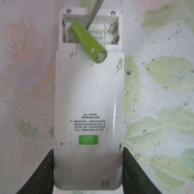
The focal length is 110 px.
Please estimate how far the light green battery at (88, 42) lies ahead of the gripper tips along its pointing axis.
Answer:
about 0.026 m
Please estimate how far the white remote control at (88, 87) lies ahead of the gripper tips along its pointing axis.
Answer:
about 0.015 m
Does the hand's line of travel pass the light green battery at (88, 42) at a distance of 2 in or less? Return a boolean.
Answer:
false
